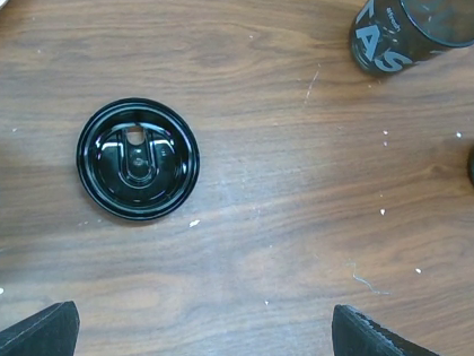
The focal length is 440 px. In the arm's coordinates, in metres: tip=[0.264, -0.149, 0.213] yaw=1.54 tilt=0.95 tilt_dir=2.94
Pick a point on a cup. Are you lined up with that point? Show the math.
Cup: pixel (427, 11)
Going straight down, the gripper lands at: (152, 295)
Offset right in the picture ≈ 0.227 m
Offset up in the picture ≈ 0.245 m
Picture right, in the arm's axes = (cos(yaw), sin(yaw)) = (cos(1.54), sin(1.54)) = (0.031, 1.000)
Picture up, in the arm's axes = (-sin(yaw), cos(yaw)) = (-1.000, 0.031)
Move = offset right × picture right + offset up × picture up = 0.227 × (0.031, 1.000) + 0.245 × (-1.000, 0.031) = (-0.238, 0.235) m
Goal = tip + move = (0.264, -0.149) + (-0.238, 0.235) = (0.026, 0.086) m
Length of the move = √((-0.238)² + 0.235²) = 0.334 m
Lined up (within 0.02 m)? 0.334 ≥ 0.02, so no
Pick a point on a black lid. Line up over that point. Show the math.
Black lid: pixel (138, 158)
Going straight down, the gripper lands at: (152, 295)
Offset right in the picture ≈ -0.014 m
Offset up in the picture ≈ 0.104 m
Picture right, in the arm's axes = (cos(yaw), sin(yaw)) = (cos(1.54), sin(1.54)) = (0.031, 1.000)
Picture up, in the arm's axes = (-sin(yaw), cos(yaw)) = (-1.000, 0.031)
Move = offset right × picture right + offset up × picture up = -0.014 × (0.031, 1.000) + 0.104 × (-1.000, 0.031) = (-0.104, -0.011) m
Goal = tip + move = (0.264, -0.149) + (-0.104, -0.011) = (0.160, -0.160) m
Length of the move = √((-0.104)² + (-0.011)²) = 0.105 m
Lined up to begin with (within 0.02 m)? 0.105 ≥ 0.02, so no
